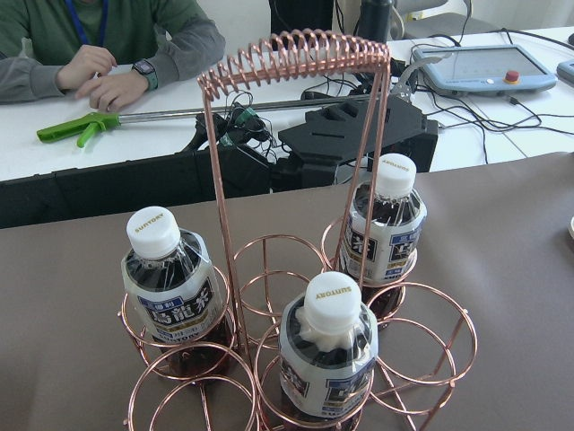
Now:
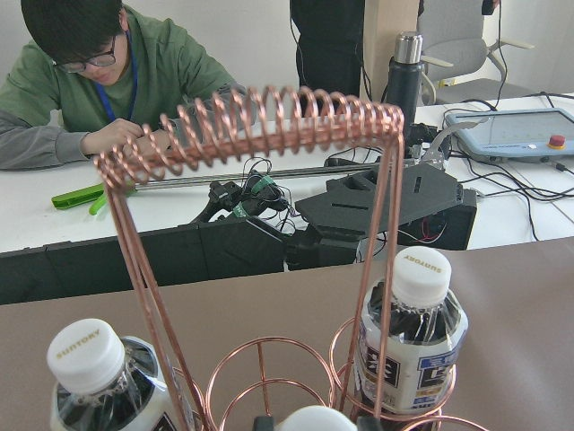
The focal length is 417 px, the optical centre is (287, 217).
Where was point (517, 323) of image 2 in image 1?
[465, 229]
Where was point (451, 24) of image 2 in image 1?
out of view
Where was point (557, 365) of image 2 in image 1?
[494, 259]
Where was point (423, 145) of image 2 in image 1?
[392, 79]
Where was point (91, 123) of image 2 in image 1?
[63, 53]
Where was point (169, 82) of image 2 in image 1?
[140, 12]
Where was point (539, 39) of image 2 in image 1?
out of view
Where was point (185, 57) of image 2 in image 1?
out of view
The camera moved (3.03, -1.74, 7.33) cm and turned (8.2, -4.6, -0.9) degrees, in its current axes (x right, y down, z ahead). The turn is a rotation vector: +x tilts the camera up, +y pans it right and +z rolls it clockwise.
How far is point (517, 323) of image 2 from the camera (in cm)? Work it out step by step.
Match in image 1: (465, 229)
Lens distortion: small
Without the rotation = (465, 229) rotated by (-8.2, 4.6, 0.9) degrees = (509, 294)
Disparity in y = 294 - 323 = -29 px
Pixels from centre = 294 - 217 = 77 px
Depth = (focal length · move down - pixels from centre · move ahead) / disparity = (417 · (-1.74) - 77 · 7.33) / (-29) = (-725.58 - 564.41) / (-29) = -1289.99 / (-29) = 44.5 cm
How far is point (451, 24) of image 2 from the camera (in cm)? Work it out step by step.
Match in image 1: out of view, so can't triangulate
Depth by eye ≈ 207.5 cm
